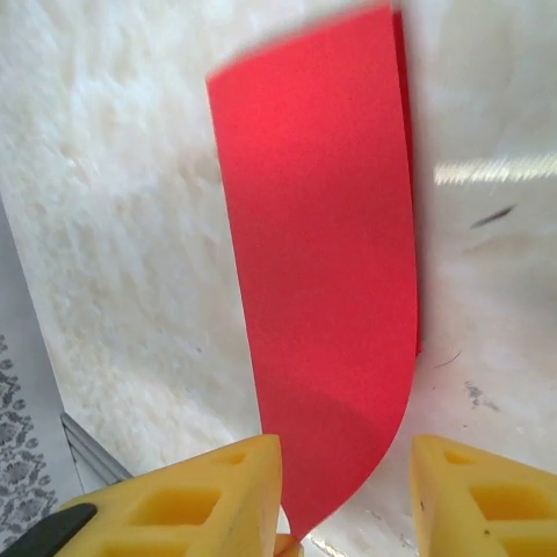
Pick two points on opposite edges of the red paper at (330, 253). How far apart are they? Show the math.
True size ~ 16.4 cm
Opposite edges: (300, 36), (363, 480)
Size in the image = sqrt((363 - 300)**2 + (480 - 36)**2) = 448 px
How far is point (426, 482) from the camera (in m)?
0.077
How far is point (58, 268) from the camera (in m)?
0.430
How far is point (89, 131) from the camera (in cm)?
29.2
